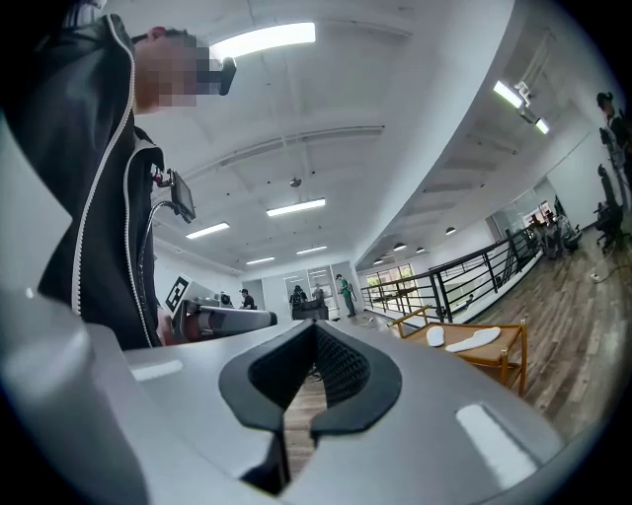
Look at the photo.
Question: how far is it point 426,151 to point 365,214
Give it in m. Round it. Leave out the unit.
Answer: 2.8

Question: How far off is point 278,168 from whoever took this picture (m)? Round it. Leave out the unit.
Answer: 2.8

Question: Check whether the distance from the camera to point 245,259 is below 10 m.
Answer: yes

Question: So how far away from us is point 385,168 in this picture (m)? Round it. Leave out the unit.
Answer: 2.5

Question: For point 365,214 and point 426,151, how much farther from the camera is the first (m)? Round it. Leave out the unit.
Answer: 2.8

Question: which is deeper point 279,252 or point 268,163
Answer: point 279,252

